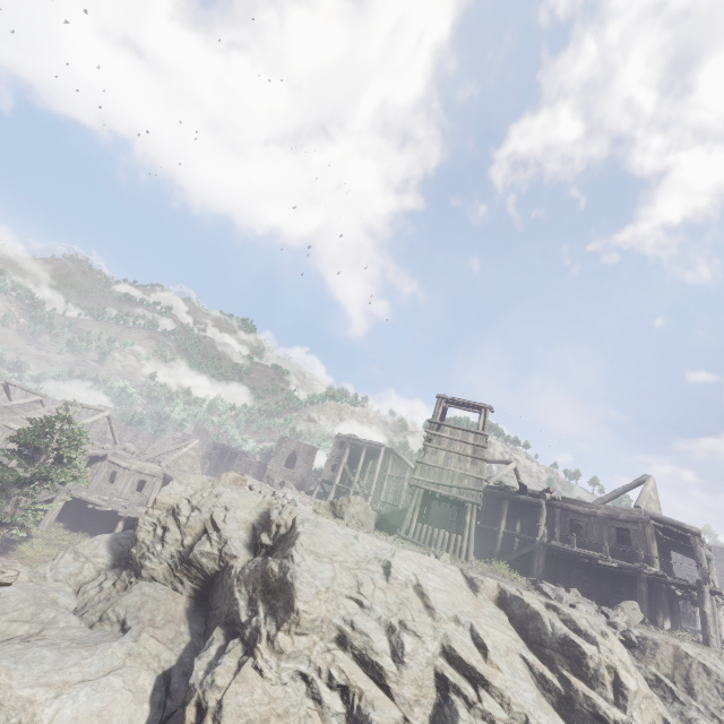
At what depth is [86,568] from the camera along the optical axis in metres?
14.4

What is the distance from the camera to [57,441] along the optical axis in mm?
20000

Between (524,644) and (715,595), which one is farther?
(715,595)

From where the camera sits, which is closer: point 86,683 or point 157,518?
point 86,683

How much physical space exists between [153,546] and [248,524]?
3.58 meters

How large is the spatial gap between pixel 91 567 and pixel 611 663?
60.2 feet

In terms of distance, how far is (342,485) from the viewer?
40.2 metres

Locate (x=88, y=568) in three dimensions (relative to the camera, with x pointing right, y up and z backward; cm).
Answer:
(-1089, -823, -1443)

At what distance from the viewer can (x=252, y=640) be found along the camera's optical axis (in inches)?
378

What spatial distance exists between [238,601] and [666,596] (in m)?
24.6

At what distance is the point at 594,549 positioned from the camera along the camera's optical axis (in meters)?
21.1

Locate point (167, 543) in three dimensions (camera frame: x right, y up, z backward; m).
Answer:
(-7.28, -6.81, -13.58)

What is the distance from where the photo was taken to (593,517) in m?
22.0

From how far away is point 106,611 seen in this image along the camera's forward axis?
38.7ft

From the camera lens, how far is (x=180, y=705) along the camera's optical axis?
957cm

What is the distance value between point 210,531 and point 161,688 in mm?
4500

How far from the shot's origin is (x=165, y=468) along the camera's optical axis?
2861 centimetres

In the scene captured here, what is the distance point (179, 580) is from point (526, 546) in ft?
61.0

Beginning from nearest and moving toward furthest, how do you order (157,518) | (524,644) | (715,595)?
(524,644), (157,518), (715,595)

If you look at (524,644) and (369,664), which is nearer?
(369,664)

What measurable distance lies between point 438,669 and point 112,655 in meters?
9.03

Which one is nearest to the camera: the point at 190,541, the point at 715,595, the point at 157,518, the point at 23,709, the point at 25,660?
the point at 23,709

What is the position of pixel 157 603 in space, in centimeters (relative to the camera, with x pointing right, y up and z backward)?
(-698, -825, -1237)
